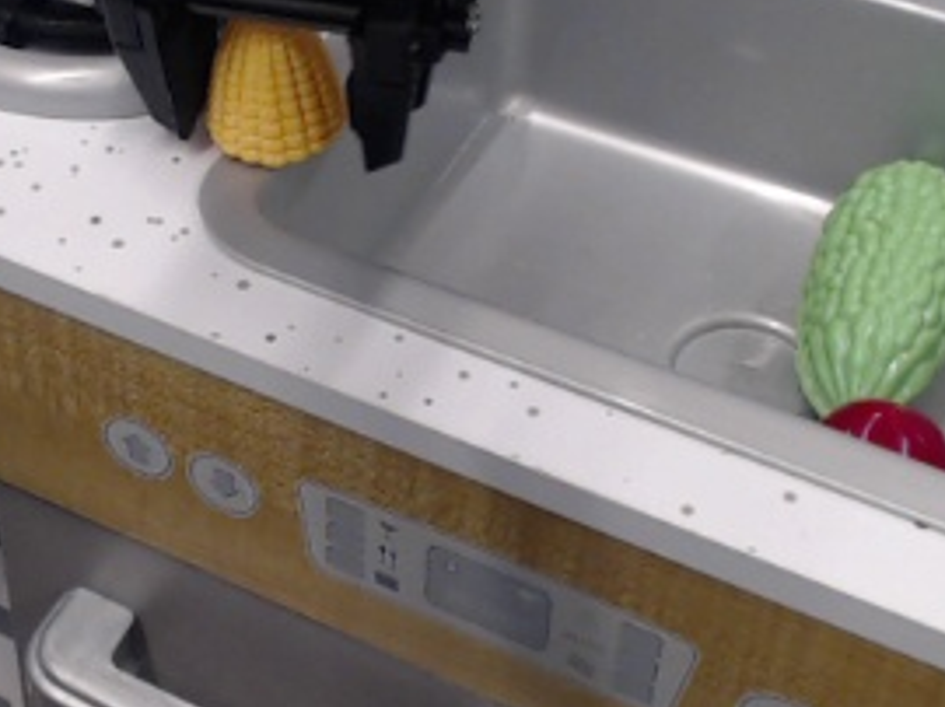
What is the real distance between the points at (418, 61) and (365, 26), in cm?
1.6
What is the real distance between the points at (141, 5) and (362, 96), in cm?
5.7
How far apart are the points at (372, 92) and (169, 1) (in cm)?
5.6
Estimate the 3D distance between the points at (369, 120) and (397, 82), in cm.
1.8
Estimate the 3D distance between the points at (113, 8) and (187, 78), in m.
0.037
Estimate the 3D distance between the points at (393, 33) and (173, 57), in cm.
6.7
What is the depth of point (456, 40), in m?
0.495
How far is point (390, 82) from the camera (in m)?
0.500
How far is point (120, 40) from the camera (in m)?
0.520
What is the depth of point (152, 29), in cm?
51.3
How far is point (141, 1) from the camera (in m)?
0.506
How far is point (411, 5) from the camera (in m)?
0.490
